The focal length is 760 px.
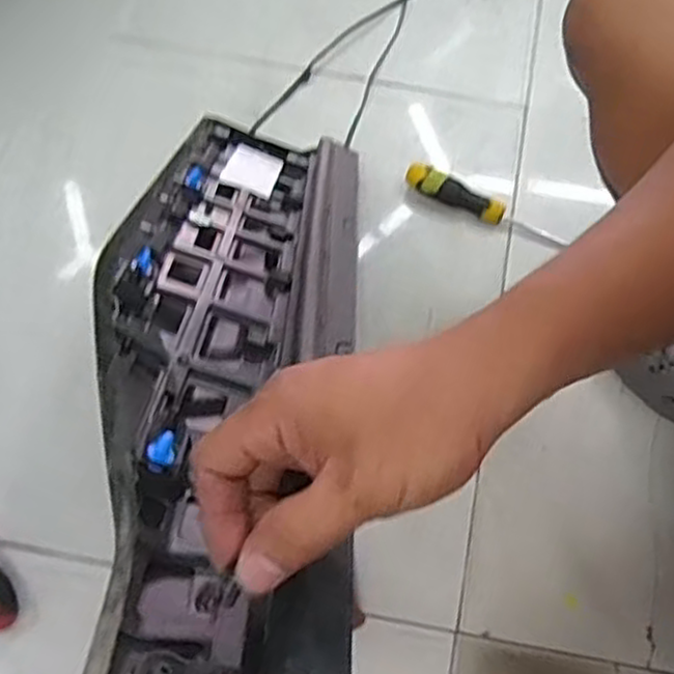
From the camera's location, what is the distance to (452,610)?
667 millimetres

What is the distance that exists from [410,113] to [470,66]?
0.380ft

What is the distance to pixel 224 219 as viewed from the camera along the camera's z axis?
0.69 metres

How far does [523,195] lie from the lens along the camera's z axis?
819mm

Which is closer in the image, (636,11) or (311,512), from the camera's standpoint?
(311,512)

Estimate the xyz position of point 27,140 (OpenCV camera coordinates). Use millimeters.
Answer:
(-354, -228, 908)

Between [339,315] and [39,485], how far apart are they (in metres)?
0.38

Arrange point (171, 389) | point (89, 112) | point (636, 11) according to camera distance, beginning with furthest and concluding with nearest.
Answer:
point (89, 112) → point (171, 389) → point (636, 11)

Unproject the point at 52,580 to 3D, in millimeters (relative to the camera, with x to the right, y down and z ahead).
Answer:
(-247, 212, 696)

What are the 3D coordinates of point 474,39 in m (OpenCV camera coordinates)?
(0.182, -0.393, 0.987)

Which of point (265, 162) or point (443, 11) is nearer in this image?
point (265, 162)

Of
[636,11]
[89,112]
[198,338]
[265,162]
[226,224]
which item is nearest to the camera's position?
[636,11]

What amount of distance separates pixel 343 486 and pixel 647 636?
520 mm

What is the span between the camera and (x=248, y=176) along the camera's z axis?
2.481ft

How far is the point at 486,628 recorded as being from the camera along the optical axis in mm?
659

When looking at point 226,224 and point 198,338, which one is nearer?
point 198,338

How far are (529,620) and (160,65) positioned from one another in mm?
759

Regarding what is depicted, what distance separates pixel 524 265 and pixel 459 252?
7.3 cm

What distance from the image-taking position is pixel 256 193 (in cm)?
74.0

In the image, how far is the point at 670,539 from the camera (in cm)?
69.8

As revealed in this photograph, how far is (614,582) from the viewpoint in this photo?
68.0 cm

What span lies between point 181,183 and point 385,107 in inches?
13.78

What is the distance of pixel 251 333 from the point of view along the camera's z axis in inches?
21.08
